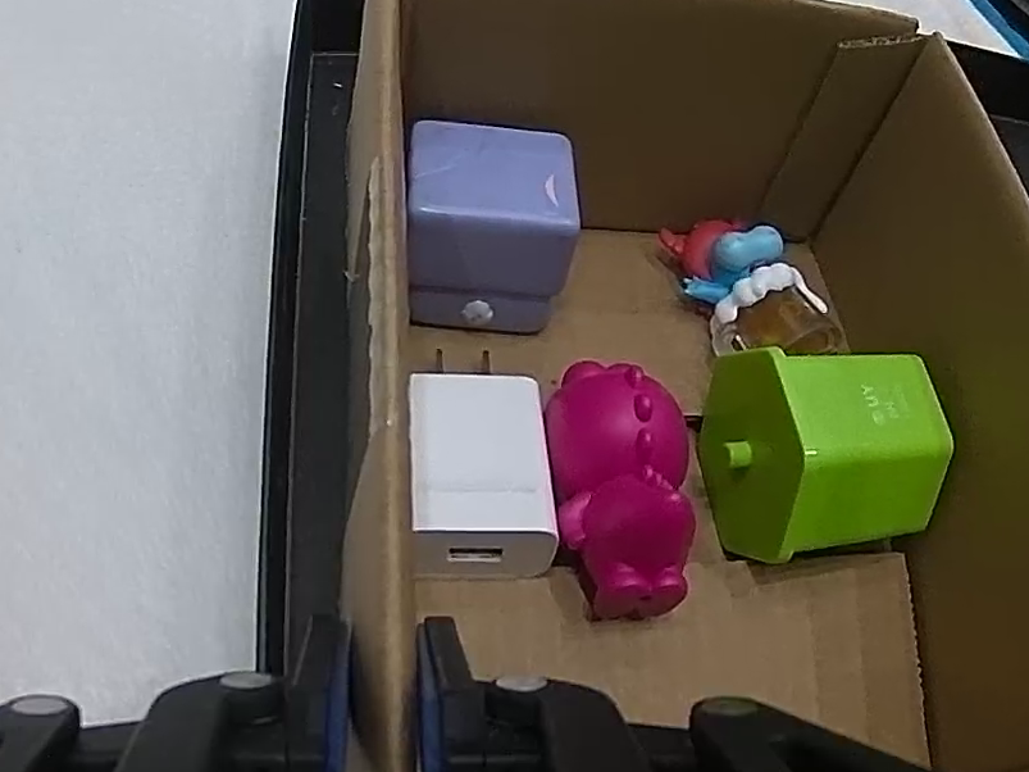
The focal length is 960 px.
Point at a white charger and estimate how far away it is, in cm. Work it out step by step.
Location: (477, 475)
Endpoints: (482, 375), (484, 578)
Span in the image = sqrt((484 - 482)^2 + (578 - 375)^2) = 203 px
Actual span ≈ 5.0 cm
Depth = focal length * actual span / span in the image = 960 * 5.0 / 203 = 23.6 cm
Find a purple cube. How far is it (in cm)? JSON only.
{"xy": [495, 225], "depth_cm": 23.3}
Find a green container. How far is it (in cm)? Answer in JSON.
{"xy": [824, 450], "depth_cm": 20.2}
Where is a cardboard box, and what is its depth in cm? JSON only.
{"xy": [1023, 325], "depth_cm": 18.8}
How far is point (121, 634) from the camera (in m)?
0.230
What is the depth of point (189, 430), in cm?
25.8
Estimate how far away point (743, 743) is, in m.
0.085
